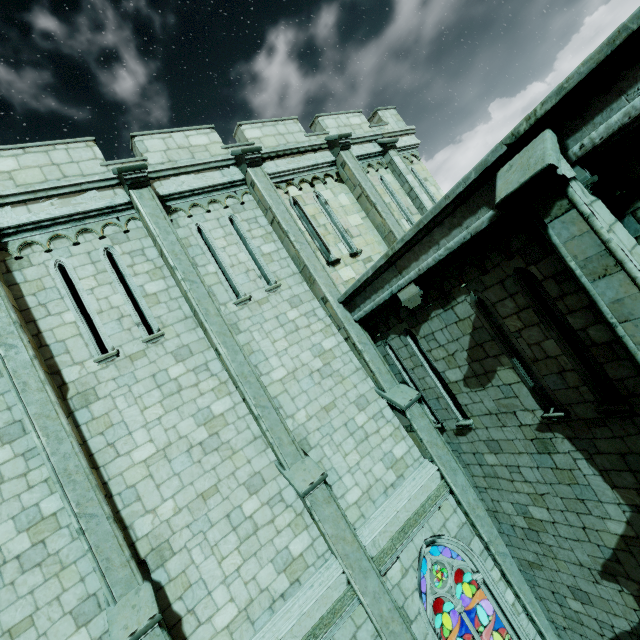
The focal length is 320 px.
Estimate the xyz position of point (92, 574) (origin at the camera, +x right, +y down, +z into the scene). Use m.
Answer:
(-3.82, 4.27, 5.37)

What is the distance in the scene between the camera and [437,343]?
7141mm

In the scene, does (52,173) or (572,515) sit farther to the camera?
(52,173)

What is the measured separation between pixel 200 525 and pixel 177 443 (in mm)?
1600

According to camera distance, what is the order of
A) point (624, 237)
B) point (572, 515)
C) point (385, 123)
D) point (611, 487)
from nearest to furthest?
point (624, 237) → point (611, 487) → point (572, 515) → point (385, 123)

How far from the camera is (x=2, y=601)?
4.92 m

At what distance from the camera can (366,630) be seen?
20.9ft

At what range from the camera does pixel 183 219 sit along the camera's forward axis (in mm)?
8562

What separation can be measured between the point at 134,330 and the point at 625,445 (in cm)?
932

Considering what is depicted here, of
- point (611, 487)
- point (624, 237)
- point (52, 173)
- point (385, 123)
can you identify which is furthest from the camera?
point (385, 123)

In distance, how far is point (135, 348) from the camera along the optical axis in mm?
7027

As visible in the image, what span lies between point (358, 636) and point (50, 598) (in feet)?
18.0

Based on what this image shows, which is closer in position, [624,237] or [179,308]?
[624,237]

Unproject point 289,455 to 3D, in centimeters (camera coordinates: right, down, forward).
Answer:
(-66, 293, 693)

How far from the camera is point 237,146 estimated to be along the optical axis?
32.4ft

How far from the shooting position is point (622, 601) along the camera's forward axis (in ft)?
19.3

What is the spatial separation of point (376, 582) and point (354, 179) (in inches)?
440

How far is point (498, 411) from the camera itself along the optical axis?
6609 millimetres

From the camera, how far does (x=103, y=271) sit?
7.34 m

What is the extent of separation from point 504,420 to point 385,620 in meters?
4.57

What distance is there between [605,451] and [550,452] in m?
0.92

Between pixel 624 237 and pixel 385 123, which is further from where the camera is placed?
pixel 385 123

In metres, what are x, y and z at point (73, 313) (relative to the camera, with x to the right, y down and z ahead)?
(-5.24, -0.14, 6.81)
